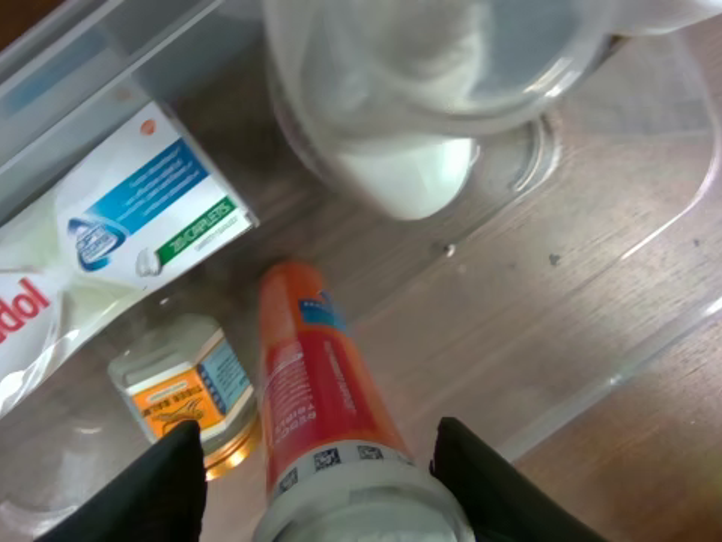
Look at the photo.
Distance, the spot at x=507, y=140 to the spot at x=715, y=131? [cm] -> 9.8 cm.
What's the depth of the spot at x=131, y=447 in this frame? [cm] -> 20.8 cm.
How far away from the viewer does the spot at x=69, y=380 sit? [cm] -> 19.5 cm.
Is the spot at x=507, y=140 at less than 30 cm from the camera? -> Yes.
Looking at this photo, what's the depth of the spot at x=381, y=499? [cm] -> 6.5 cm.
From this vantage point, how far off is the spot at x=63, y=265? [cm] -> 14.9 cm.
